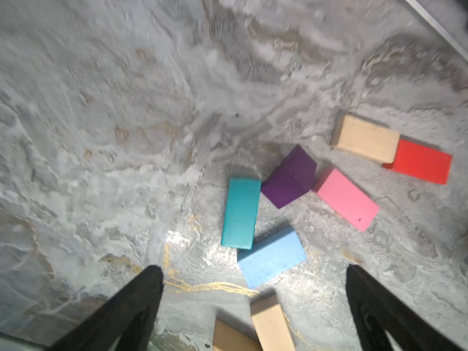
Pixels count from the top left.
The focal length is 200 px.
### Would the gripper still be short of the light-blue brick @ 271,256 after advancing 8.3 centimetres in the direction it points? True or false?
false

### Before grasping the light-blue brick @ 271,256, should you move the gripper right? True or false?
true

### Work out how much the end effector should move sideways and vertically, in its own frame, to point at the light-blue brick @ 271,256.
1.6 centimetres to the right; 6.7 centimetres down

